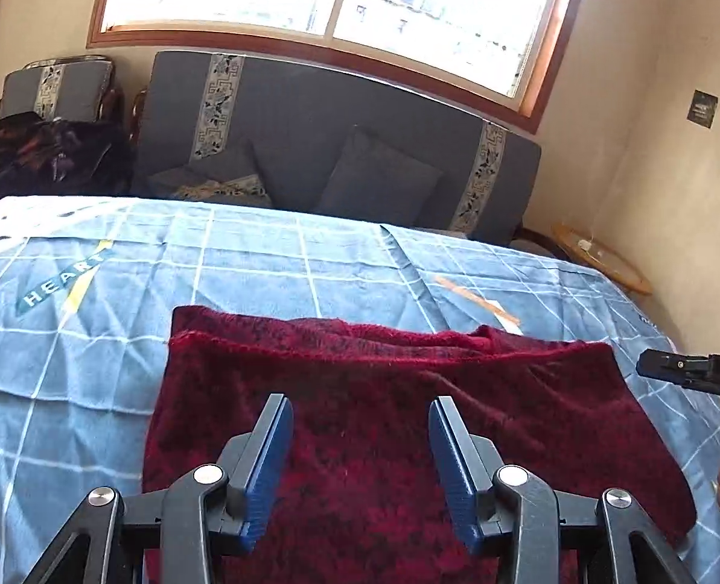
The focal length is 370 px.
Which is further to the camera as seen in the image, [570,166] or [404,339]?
[570,166]

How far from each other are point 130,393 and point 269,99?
1.157 metres

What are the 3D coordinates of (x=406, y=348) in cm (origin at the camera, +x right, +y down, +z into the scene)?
(4.1, 5.0, 32.1)

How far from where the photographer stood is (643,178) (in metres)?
1.478

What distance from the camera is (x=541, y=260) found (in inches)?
28.09

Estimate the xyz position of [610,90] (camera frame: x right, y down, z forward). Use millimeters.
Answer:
(1283, -1055, 1380)

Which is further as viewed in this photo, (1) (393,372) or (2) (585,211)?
(2) (585,211)

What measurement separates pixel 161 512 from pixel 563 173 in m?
2.006

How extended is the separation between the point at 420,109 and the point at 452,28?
585mm

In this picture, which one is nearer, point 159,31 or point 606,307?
point 606,307

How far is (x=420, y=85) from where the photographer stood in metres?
1.316

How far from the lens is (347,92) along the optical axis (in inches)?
45.19

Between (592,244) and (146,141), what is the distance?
179.4 centimetres

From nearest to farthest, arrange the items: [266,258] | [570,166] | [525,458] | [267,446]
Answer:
[267,446]
[525,458]
[266,258]
[570,166]

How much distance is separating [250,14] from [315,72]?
1.744ft

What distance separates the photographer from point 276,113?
1138mm

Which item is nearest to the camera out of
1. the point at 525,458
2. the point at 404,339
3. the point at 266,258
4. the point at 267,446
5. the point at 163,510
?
the point at 163,510

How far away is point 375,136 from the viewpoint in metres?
1.213

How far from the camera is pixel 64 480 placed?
15.4cm

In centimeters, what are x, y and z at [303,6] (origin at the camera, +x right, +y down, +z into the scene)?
(-23.2, -120.4, 120.6)

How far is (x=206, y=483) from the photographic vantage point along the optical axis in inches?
2.72

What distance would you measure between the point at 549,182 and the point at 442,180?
0.727 m

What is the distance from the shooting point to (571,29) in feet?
3.933
